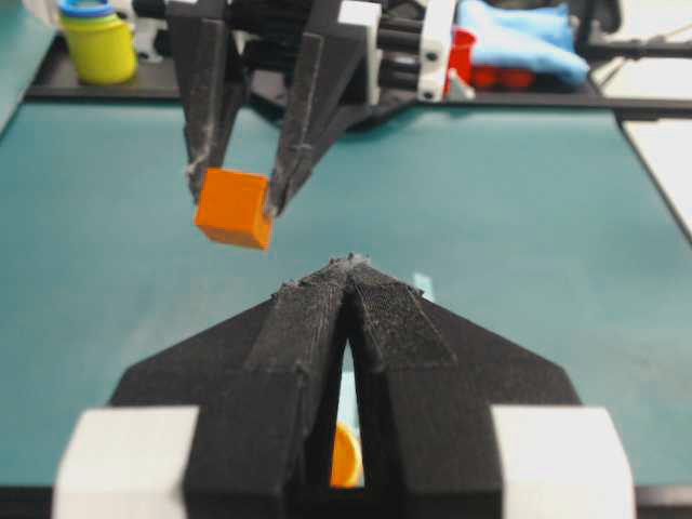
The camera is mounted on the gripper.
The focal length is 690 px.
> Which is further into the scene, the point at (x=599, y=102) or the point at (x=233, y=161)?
The point at (x=599, y=102).
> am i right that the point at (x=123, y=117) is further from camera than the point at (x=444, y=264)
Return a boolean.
True
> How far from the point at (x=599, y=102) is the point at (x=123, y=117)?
499 millimeters.
